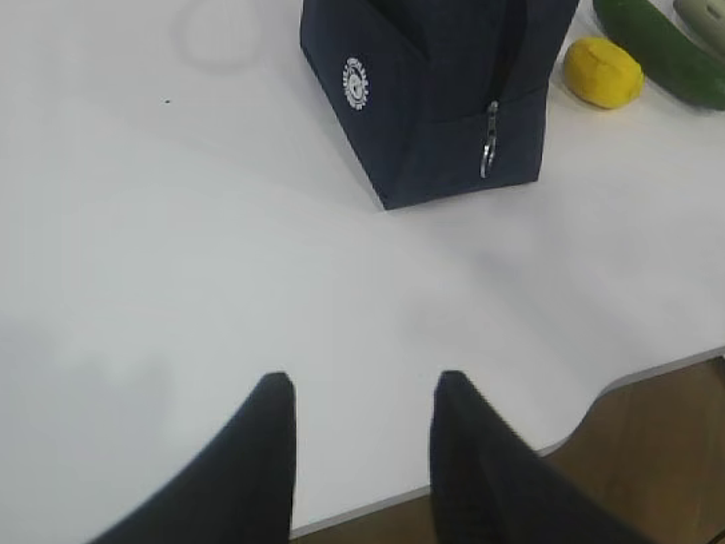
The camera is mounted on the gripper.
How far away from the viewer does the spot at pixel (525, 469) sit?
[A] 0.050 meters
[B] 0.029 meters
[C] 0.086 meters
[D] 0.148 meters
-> [C]
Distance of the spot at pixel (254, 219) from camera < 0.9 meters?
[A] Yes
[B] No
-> [A]
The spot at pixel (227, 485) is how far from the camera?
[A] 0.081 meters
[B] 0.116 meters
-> [A]
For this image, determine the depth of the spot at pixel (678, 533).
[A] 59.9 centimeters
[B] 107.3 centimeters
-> [B]
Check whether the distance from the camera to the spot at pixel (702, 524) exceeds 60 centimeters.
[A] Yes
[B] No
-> [A]
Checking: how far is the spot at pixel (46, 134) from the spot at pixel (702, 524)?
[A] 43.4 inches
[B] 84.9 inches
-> [A]
